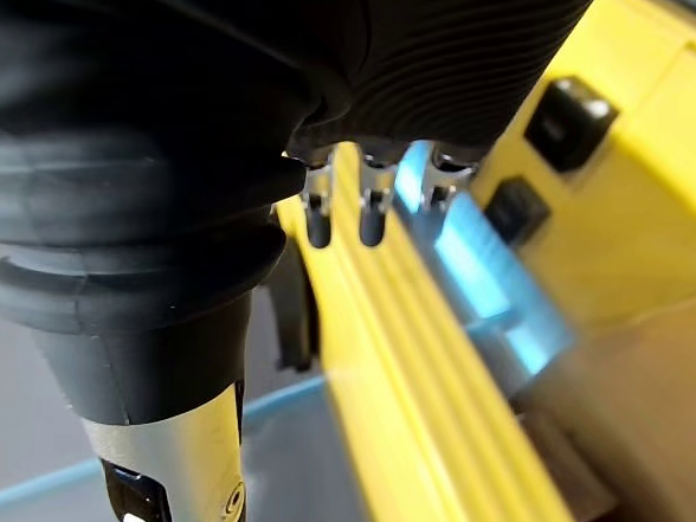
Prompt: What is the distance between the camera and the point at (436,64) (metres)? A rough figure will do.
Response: 0.07 metres

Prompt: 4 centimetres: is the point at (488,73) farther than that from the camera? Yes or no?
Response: yes

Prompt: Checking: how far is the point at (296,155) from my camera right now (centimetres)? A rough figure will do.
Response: 12 centimetres

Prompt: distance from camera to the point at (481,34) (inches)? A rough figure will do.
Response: 3 inches

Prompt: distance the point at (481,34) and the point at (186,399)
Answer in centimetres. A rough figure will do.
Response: 9 centimetres

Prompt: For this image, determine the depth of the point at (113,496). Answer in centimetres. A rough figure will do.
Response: 8 centimetres

